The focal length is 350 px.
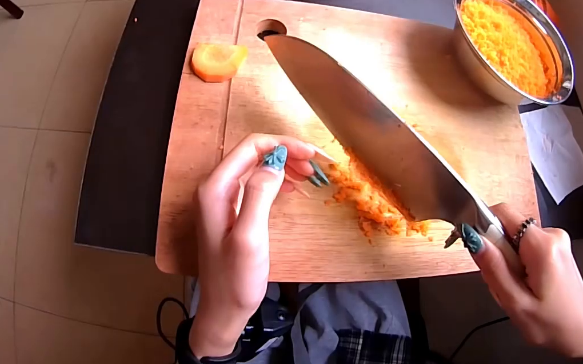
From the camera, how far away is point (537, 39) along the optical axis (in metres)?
0.31

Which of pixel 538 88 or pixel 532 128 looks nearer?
pixel 538 88

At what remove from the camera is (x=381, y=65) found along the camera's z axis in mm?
309

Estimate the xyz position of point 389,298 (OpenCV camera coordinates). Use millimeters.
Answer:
(147, 183, 506)

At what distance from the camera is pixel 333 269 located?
0.823 feet

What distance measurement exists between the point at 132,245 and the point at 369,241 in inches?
7.11

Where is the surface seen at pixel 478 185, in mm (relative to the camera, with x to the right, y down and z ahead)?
(170, 7, 289)

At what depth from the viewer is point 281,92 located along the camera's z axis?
11.27 inches

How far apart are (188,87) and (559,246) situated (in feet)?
0.97

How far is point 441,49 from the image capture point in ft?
1.07

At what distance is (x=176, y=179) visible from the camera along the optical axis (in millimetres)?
256

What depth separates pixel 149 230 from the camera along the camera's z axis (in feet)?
0.80

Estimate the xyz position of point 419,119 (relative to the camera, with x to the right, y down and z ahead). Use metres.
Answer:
(0.114, -0.055, 0.296)

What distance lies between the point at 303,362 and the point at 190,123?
0.37 meters

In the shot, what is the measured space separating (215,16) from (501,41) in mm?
288

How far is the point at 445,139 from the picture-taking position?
297 millimetres

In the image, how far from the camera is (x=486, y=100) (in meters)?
0.32

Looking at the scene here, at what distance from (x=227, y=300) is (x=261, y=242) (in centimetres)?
4.2

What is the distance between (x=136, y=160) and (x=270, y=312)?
0.16m
